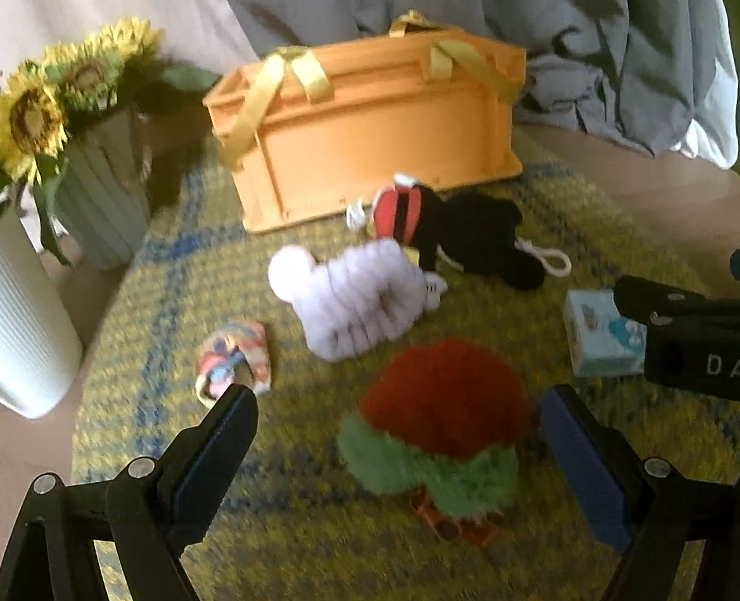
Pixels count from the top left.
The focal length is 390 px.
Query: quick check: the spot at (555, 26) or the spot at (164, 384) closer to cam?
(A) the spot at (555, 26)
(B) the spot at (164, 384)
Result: (B) the spot at (164, 384)
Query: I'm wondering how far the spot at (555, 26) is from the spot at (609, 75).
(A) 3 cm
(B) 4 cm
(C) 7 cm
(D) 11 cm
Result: (D) 11 cm
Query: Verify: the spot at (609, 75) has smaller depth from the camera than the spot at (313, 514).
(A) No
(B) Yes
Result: (A) No
